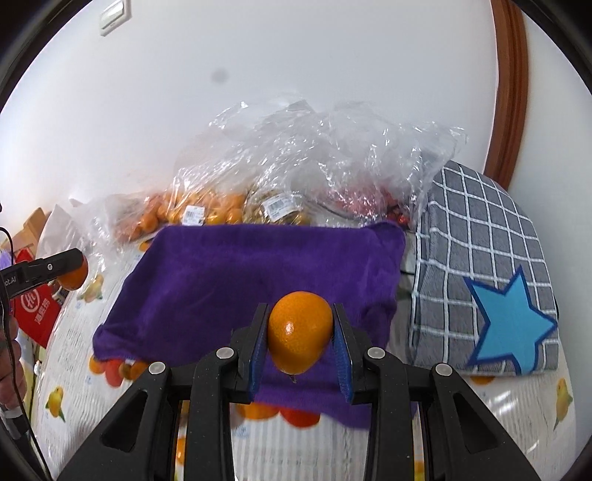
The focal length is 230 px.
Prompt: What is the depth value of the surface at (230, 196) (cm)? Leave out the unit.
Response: 37.4

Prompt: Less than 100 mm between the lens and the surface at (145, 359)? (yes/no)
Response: No

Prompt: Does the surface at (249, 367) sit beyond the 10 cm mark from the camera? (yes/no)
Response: No

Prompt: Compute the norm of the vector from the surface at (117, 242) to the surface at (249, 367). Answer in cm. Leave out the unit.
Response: 43.2

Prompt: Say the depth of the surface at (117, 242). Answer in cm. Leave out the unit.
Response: 33.6

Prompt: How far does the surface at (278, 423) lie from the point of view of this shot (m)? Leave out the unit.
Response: 0.167

